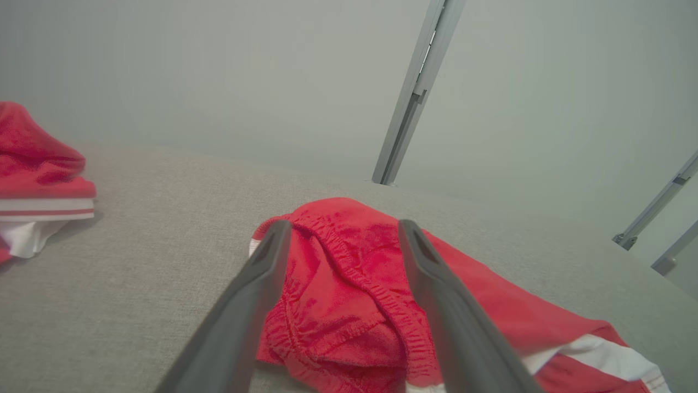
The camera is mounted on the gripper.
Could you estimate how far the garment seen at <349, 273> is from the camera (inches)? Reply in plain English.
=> About 7.7 in from the camera.
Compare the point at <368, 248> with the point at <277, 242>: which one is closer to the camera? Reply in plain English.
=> The point at <277, 242> is closer to the camera.
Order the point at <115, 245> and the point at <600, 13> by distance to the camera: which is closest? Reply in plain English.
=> The point at <115, 245> is closer to the camera.
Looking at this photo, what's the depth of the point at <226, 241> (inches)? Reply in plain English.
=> Depth: 9.4 in.
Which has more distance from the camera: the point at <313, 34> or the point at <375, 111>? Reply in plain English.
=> The point at <375, 111> is farther.
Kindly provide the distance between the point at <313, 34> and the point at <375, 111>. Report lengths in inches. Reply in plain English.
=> Looks like 8.5 in.
